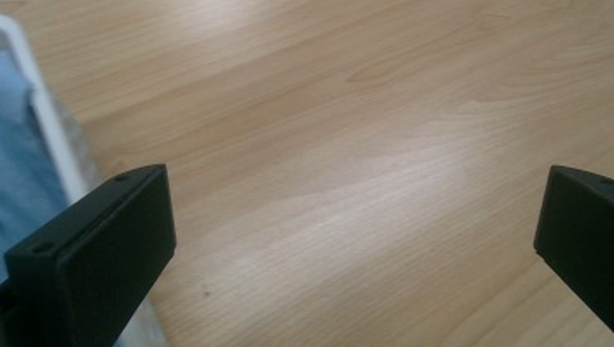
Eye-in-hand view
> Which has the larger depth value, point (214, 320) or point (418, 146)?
point (418, 146)
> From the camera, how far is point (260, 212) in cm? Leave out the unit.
21.2
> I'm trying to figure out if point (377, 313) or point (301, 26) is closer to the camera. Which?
point (377, 313)
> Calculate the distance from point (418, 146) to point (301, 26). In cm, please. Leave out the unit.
12.7
